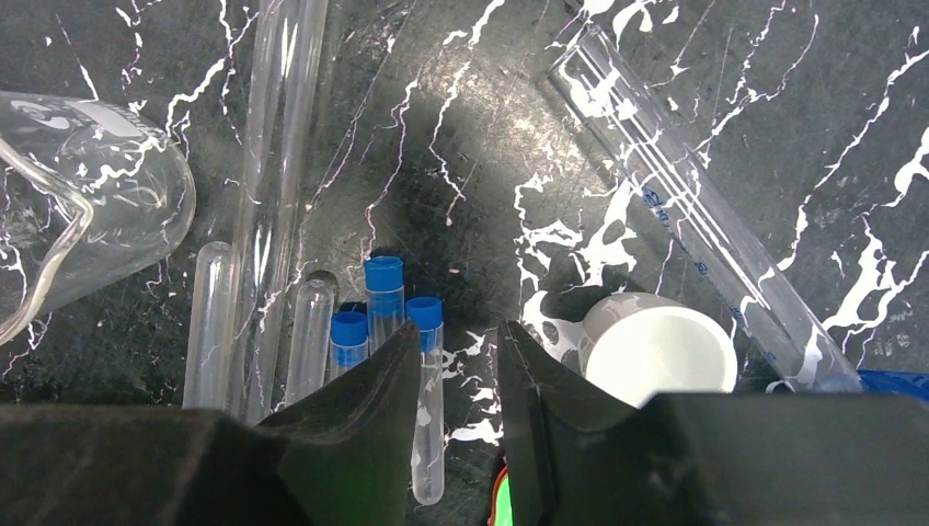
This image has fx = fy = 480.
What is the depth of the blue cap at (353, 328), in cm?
16.0
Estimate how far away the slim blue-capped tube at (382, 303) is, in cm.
15.6
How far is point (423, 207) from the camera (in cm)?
16.2
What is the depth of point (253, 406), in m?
0.179
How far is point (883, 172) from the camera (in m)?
0.166
